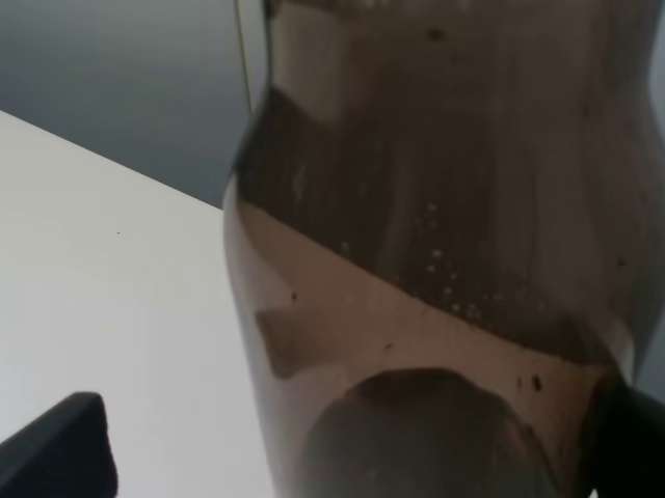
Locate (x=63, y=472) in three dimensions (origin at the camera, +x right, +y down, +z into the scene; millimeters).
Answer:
(-46, 38, 109)

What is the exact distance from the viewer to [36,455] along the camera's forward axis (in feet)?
0.328

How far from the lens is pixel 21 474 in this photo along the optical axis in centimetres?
9.6

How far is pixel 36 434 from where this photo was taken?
3.99 inches

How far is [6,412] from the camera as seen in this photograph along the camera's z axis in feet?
0.931

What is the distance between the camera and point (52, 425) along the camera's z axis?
0.105m

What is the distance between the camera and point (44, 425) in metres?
0.104

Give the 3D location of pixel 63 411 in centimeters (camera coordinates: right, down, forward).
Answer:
(-4.7, 2.8, 11.0)

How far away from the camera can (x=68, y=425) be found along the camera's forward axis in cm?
10.9

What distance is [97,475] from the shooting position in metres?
0.122
